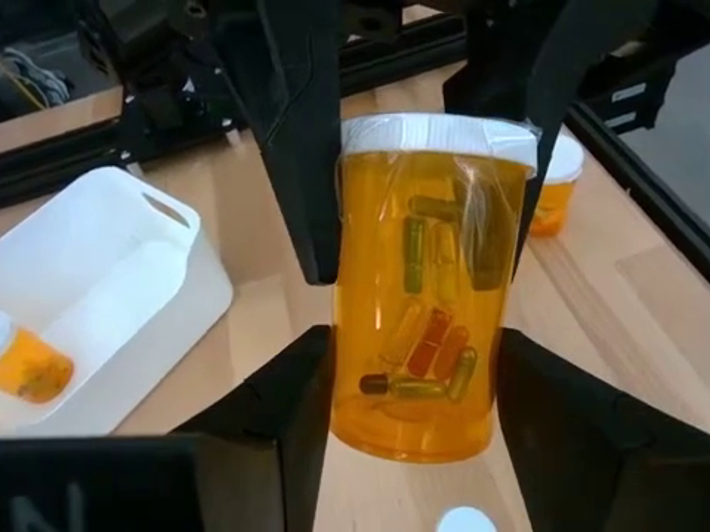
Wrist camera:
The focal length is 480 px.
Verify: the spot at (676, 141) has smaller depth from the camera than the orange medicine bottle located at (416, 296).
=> No.
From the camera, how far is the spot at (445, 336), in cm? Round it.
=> 9 centimetres.
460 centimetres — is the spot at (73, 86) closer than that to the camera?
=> Yes.
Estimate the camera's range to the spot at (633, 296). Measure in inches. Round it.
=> 13 inches.
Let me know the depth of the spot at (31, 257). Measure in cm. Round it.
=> 37 centimetres.
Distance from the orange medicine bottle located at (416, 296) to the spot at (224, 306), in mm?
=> 303 millimetres.
